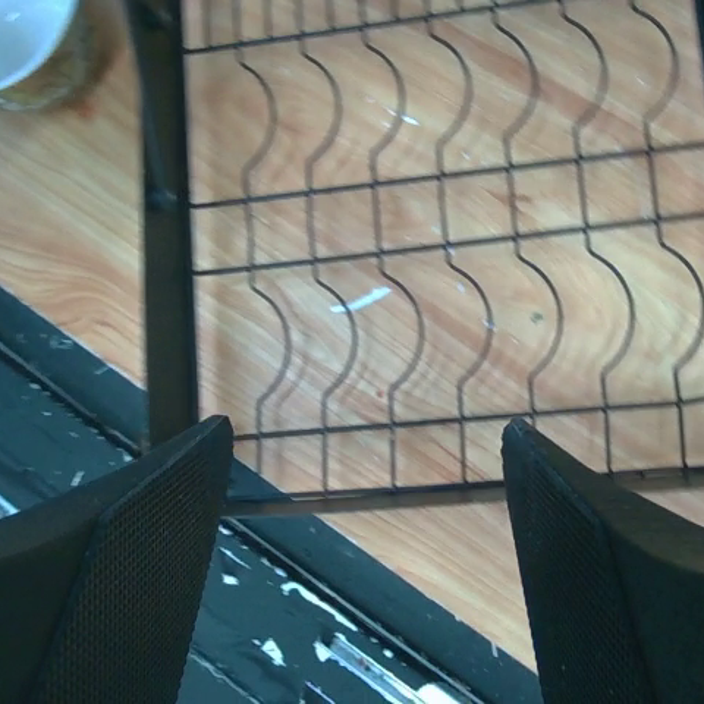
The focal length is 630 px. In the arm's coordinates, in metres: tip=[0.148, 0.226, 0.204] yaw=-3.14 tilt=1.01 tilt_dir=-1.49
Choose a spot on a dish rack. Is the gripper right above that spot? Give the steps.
Dish rack: pixel (467, 228)
Spot straight below the gripper: (421, 435)
Gap right in the picture ≈ 0.025 m
Gap up in the picture ≈ 0.113 m
Picture right, in the arm's axes = (cos(yaw), sin(yaw)) = (cos(-3.14), sin(-3.14)) = (-1.000, -0.002)
Picture up, in the arm's axes = (-sin(yaw), cos(yaw)) = (0.002, -1.000)
Move = gap right × picture right + gap up × picture up = 0.025 × (-1.000, -0.002) + 0.113 × (0.002, -1.000) = (-0.025, -0.113) m
New position = tip + move = (0.148, 0.226) + (-0.025, -0.113) = (0.123, 0.113) m
Distance to move = √((-0.025)² + (-0.113)²) = 0.116 m
Lined up (within 0.02 m)? 0.116 ≥ 0.02, so no
